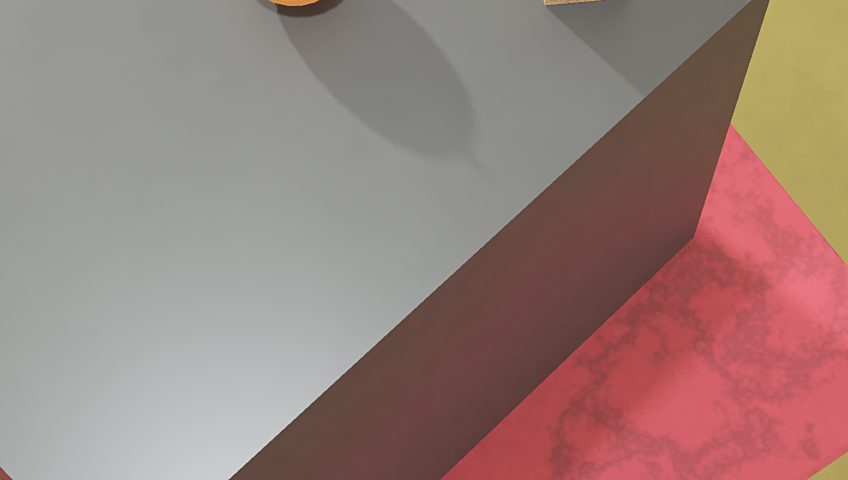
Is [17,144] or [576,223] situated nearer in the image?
[17,144]

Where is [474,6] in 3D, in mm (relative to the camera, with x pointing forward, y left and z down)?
(1135, -28, -132)

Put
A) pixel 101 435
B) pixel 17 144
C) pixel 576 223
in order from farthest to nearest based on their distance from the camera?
pixel 576 223 > pixel 17 144 > pixel 101 435

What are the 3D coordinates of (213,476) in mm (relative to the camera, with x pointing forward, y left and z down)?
(1022, 107, 120)

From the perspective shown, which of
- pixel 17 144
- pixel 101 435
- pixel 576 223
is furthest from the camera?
pixel 576 223

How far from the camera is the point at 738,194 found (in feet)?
4.898

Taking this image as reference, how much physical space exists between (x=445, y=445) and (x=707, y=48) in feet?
1.144

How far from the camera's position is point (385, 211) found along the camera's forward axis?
1.083 metres

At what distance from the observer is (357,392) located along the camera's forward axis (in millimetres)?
1089

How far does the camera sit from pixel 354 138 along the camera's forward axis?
110.0 centimetres

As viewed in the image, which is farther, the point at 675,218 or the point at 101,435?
the point at 675,218

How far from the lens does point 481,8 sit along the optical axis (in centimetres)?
113.4

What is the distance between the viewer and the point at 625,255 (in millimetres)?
1350

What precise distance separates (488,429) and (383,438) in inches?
8.52

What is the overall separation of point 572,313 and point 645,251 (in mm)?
77

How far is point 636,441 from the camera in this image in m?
1.414

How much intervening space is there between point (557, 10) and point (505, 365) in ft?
0.902

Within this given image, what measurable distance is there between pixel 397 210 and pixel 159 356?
149mm

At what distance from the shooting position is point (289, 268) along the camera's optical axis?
1069 mm

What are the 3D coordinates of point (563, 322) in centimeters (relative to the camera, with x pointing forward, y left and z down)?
(135.0, -9.4, 5.5)

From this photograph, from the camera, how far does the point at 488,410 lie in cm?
136.4

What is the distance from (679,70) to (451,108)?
131 millimetres
